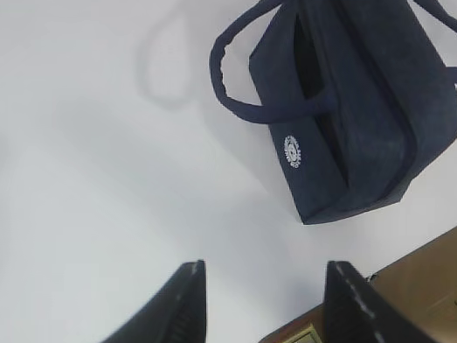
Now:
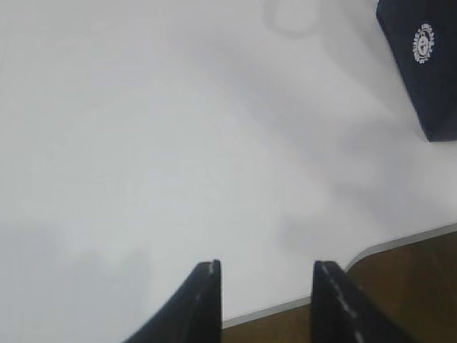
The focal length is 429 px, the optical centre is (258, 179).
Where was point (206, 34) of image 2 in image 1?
[73, 110]
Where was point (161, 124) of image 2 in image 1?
[51, 244]
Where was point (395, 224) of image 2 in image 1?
[281, 311]
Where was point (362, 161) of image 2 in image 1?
[249, 251]
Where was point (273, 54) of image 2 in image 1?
[150, 130]
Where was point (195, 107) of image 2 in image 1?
[82, 214]
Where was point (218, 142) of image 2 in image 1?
[116, 254]
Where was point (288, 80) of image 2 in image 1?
[171, 162]
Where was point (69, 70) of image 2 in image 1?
out of view
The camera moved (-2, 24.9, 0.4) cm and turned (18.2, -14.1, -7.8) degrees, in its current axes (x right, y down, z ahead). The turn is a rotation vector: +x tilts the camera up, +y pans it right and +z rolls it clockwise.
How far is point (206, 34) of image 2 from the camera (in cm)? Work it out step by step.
Same point in image 1: (73, 110)
Lens distortion: small
Without the rotation = (73, 110) rotated by (-18.2, 14.1, 7.8) degrees = (191, 232)
Parallax in y = 232 - 34 = 198 px
Pixels from centre = 232 - 179 = 53 px
Depth = (focal length × move down - pixels from centre × move ahead) / parallax = (429 × 24.9 - 53 × 0.4) / 198 = (10682.1 - 21.2) / 198 = 10660.9 / 198 = 53.8 cm
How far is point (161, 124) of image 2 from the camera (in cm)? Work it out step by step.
Same point in image 1: (51, 244)
Lens distortion: small
Without the rotation = (51, 244) rotated by (-18.2, 14.1, 7.8) degrees = (141, 360)
Parallax in y = 360 - 124 = 236 px
Pixels from centre = 360 - 179 = 181 px
Depth = (focal length × move down - pixels from centre × move ahead) / parallax = (429 × 24.9 - 181 × 0.4) / 236 = (10682.1 - 72.4) / 236 = 10609.7 / 236 = 45.0 cm
